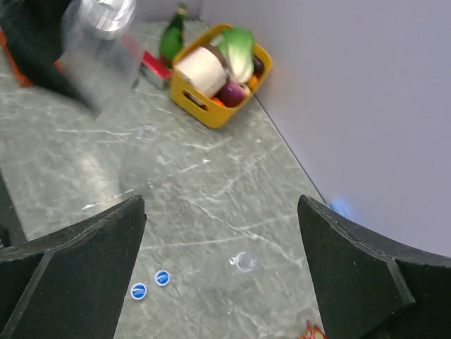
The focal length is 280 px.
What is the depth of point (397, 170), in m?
0.645
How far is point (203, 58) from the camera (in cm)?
67.2
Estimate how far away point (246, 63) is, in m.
0.746
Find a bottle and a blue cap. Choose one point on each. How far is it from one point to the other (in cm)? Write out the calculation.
Bottle: at (171, 42), depth ≈ 75.1 cm
Blue cap: at (162, 277), depth ≈ 55.9 cm
Difference across the image ≈ 56.2 cm
Depth difference = 75.1 - 55.9 = 19.2 cm
Distance = √(difference across the image² + depth difference²) = √(56.2² + 19.2²) = 59.4 cm
